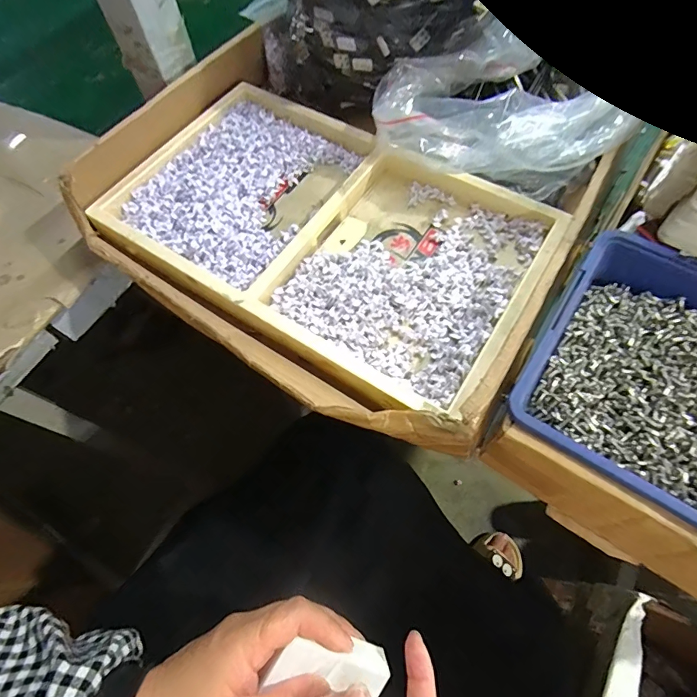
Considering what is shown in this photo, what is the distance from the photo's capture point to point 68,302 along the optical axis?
1.088 ft

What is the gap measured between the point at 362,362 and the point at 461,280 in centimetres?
9.8

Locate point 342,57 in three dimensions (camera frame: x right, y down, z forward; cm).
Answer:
(-0.5, -24.8, 34.9)

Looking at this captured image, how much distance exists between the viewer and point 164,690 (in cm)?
22.5

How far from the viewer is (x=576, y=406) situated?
228 mm

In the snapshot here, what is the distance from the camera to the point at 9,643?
0.824 ft

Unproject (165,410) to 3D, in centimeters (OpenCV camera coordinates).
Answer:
(-50.3, 17.0, 112.9)

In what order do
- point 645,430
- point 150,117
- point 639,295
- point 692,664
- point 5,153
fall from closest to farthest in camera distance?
point 645,430
point 639,295
point 150,117
point 5,153
point 692,664

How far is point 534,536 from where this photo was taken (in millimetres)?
873

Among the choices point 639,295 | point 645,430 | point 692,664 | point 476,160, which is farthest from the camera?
point 692,664

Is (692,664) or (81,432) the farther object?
(692,664)

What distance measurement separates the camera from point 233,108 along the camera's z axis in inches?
15.02

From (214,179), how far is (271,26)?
17.7 centimetres

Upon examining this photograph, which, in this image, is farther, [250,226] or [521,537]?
[521,537]

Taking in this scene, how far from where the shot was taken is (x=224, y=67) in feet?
1.215

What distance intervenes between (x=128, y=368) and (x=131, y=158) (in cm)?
88.7

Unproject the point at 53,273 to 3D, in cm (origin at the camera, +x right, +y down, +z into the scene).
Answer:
(-24.7, -6.3, 34.3)

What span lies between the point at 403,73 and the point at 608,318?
0.819 ft

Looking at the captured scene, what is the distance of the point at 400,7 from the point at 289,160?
0.457 feet

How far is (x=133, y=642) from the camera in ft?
0.854

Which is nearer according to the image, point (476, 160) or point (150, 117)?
point (476, 160)

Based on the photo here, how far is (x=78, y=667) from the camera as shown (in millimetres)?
221

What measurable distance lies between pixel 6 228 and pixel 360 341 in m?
0.344
